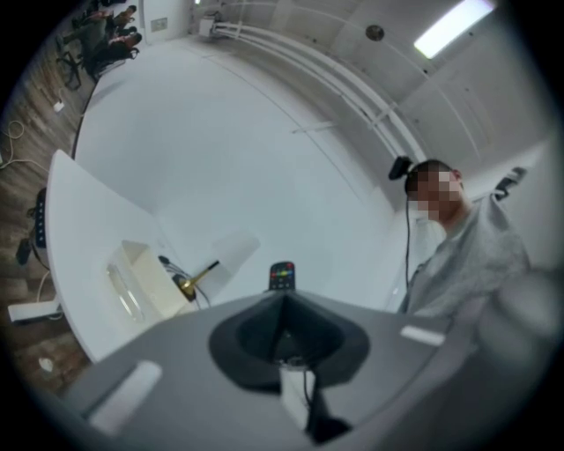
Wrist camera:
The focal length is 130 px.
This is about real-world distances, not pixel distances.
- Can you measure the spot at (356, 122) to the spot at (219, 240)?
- 193.8 cm.
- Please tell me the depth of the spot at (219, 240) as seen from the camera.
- 50.5 cm.
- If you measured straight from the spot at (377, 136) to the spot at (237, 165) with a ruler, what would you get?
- 154.8 cm.
